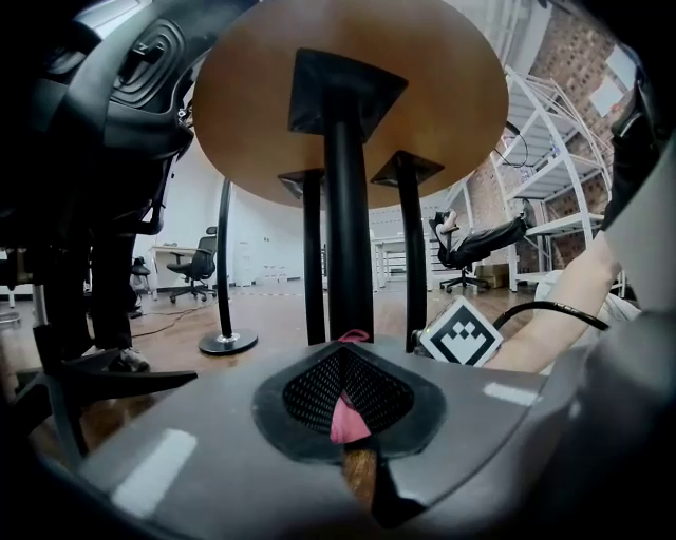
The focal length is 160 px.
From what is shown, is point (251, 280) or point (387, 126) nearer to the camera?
point (387, 126)

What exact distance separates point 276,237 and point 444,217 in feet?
14.133

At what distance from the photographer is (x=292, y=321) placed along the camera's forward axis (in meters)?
1.037

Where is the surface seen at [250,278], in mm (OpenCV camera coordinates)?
(-2322, 363, 3779)

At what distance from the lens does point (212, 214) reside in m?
2.888

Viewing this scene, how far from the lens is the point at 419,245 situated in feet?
1.801

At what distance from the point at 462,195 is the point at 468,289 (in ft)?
9.740

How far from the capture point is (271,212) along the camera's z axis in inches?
176.78

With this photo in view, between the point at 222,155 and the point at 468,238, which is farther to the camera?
the point at 468,238

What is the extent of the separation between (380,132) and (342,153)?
9.77 inches

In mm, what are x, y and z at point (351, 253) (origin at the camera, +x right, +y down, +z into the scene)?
(15, -17, 237)

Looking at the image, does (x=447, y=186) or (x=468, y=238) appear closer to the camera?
(x=447, y=186)

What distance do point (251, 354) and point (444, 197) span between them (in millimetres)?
5483

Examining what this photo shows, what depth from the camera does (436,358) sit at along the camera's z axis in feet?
0.416

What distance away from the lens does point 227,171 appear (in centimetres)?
47.5

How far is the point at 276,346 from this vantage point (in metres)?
0.651

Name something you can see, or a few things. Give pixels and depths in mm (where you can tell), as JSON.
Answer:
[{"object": "cloth", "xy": [349, 417]}, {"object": "leg", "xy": [345, 212], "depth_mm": 238}, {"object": "round wooden tabletop", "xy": [431, 97]}]

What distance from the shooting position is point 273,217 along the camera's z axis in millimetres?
4520
